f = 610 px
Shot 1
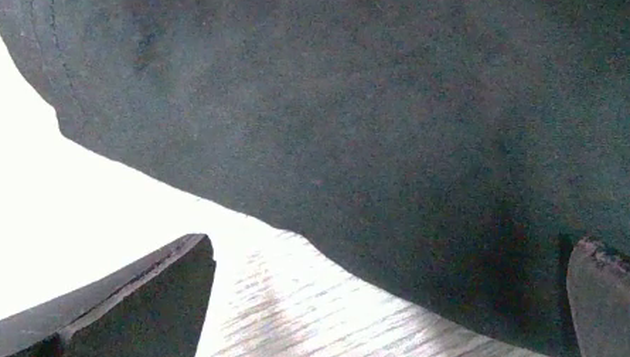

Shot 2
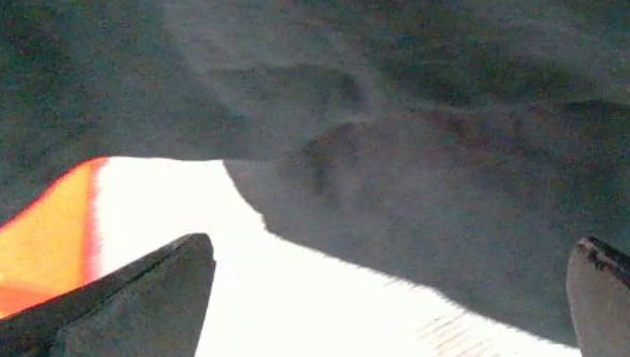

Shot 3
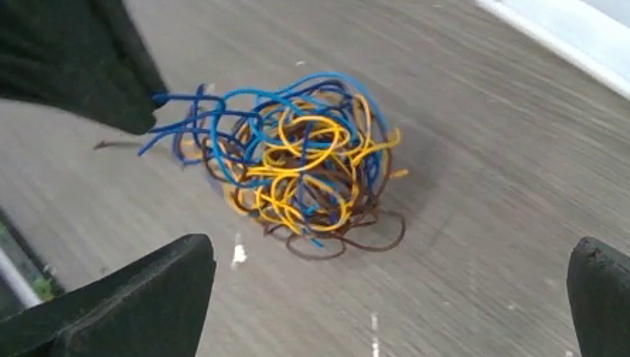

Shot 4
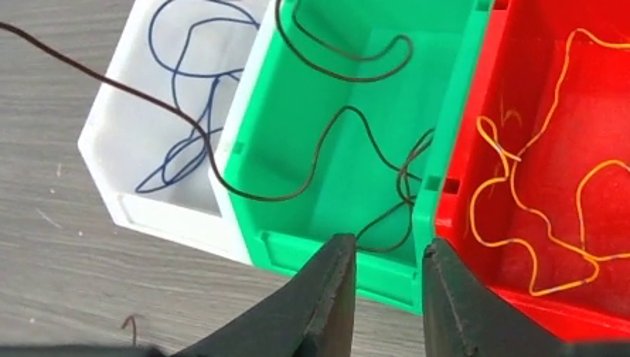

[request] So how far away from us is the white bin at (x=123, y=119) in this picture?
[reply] about 0.409 meters
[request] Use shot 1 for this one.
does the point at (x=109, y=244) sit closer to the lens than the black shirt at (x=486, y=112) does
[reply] no
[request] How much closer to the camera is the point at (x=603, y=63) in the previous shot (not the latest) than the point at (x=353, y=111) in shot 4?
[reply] 0.121 meters
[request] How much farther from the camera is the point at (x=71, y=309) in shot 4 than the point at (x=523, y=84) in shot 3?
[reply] 0.149 meters
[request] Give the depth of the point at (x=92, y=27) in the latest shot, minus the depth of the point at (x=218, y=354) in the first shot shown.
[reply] 0.389 meters
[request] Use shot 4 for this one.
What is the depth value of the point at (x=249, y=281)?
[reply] about 0.399 meters
